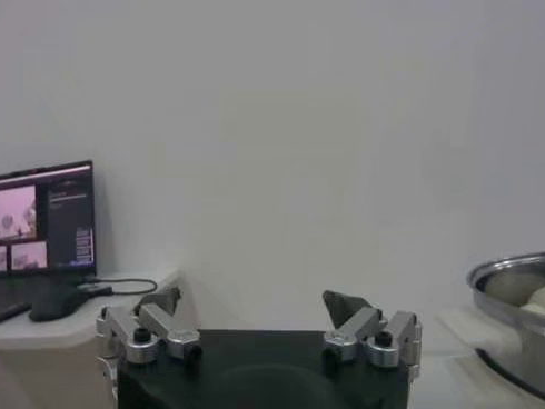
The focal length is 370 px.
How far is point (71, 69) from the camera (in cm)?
85.9
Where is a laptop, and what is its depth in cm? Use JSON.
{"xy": [30, 221], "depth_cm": 85.2}
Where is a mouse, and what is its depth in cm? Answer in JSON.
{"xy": [62, 298], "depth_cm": 55.9}
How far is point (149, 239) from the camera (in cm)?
82.4
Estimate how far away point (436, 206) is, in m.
0.674
